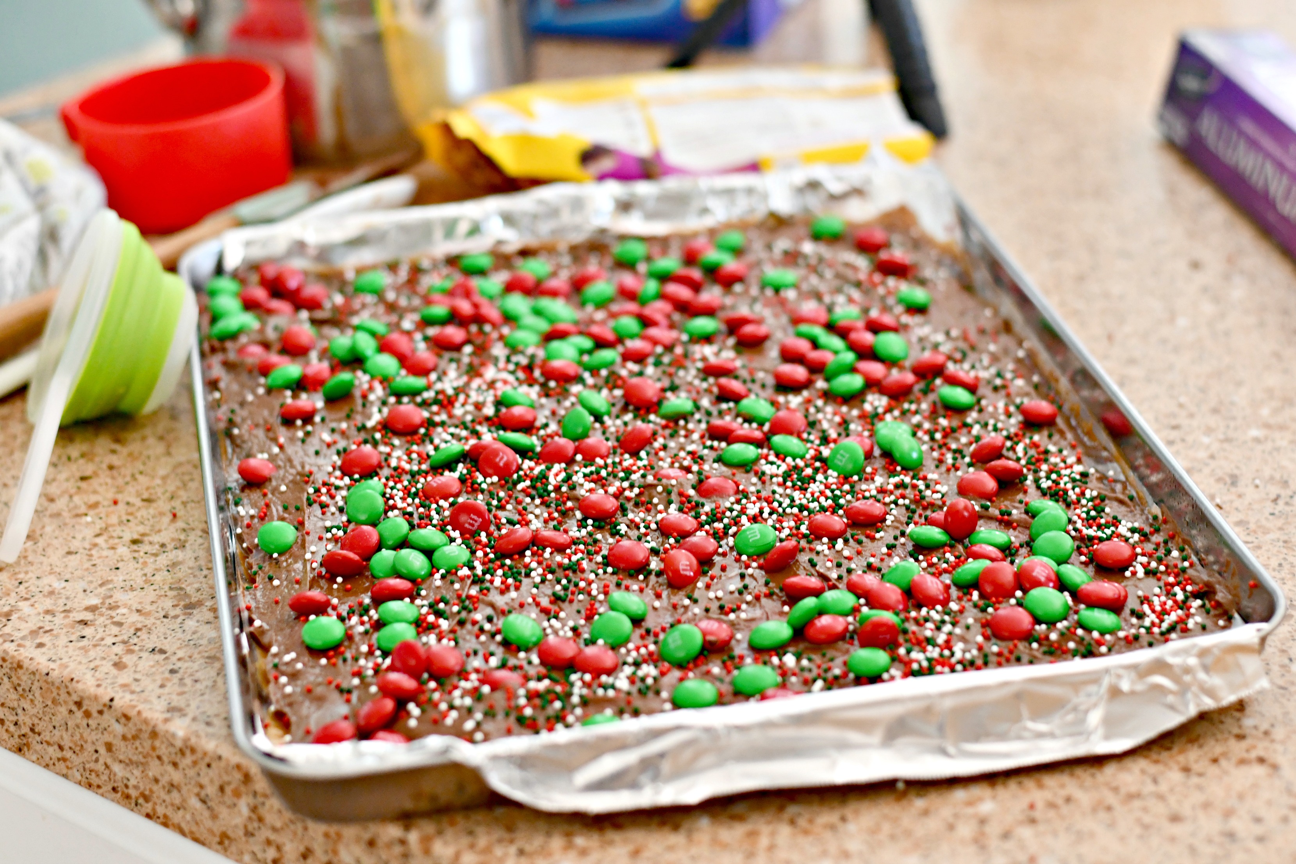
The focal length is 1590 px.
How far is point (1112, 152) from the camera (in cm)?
79.9
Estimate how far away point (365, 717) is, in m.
0.490
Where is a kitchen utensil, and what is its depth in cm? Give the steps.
Pixel: (184, 138)
Endpoints: (86, 153), (285, 122)
Apparent size = √((285 − 86)² + (153 − 122)²) = 201 px
Real size ≈ 9.0 cm
Distance = focal length × real size / apparent size = 1590 × 9.0 / 201 = 71.2 cm
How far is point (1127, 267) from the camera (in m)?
0.705
